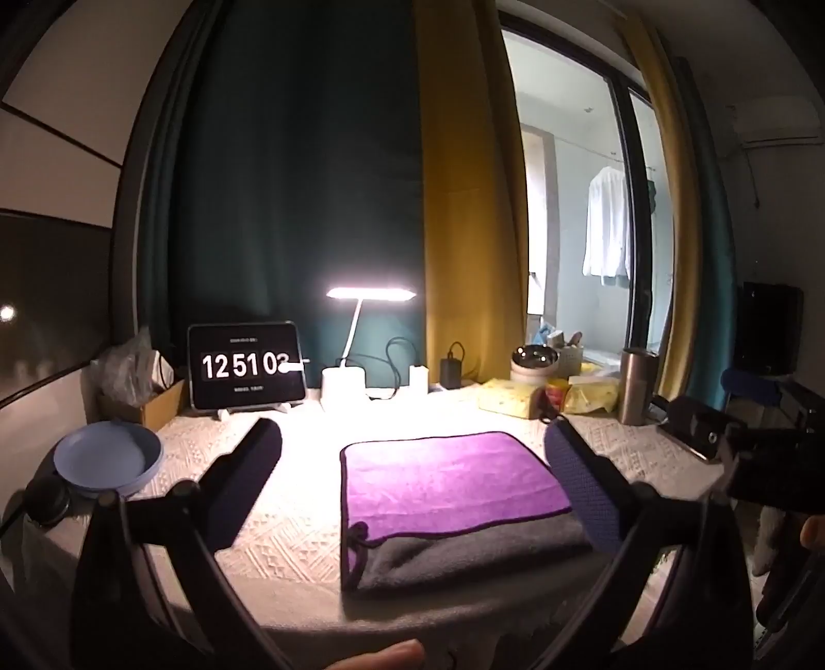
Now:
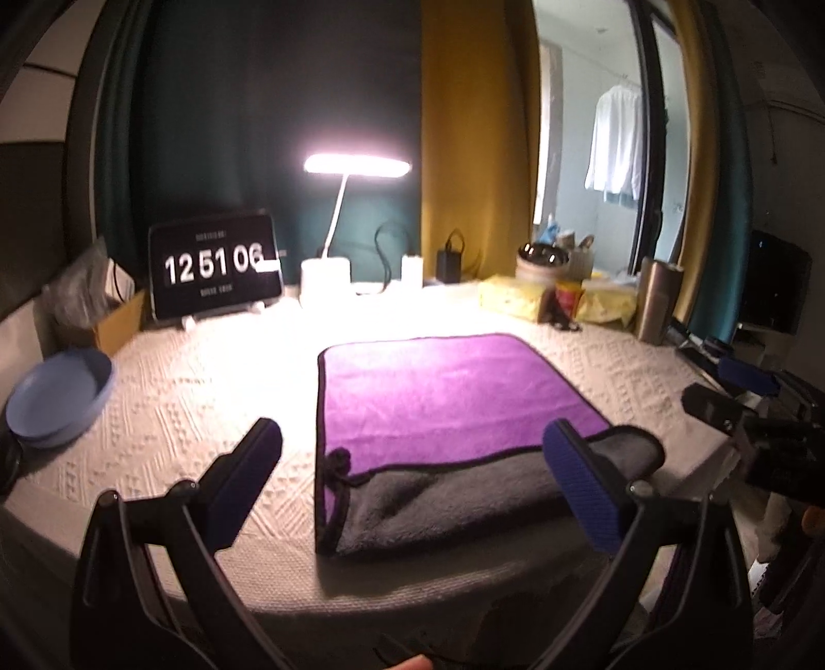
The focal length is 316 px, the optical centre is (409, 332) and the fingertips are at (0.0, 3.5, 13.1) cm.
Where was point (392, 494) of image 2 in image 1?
[399, 552]
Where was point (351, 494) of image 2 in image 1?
[369, 553]
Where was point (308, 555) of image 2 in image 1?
[335, 593]
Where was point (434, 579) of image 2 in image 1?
[428, 610]
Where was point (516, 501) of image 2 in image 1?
[491, 557]
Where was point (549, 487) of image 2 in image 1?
[519, 546]
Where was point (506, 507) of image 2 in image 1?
[483, 561]
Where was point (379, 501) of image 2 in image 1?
[389, 556]
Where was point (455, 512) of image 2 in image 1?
[445, 564]
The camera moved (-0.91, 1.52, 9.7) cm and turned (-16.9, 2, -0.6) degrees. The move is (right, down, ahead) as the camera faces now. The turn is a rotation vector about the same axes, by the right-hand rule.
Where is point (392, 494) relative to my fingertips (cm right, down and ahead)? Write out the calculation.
In image 1: (399, 552)
Lens distortion: too large to triangulate
Depth ≈ 19.9 cm
Right of the camera ≈ -1.2 cm
Down from the camera ≈ 11.3 cm
From the fingertips = (right, down, depth) - fingertips = (-1.2, 11.3, 19.9) - (0.0, 3.5, 13.1) = (-1.2, 7.8, 6.8) cm
Would closing now pinch that exact spot? no
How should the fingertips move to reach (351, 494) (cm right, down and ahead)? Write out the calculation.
In image 1: (369, 553)
Lens distortion: too large to triangulate
Depth ≈ 20.3 cm
Right of the camera ≈ -4.2 cm
Down from the camera ≈ 11.6 cm
From the fingertips = (right, down, depth) - fingertips = (-4.2, 11.6, 20.3) - (0.0, 3.5, 13.1) = (-4.2, 8.1, 7.2) cm
Would closing now pinch that exact spot? no
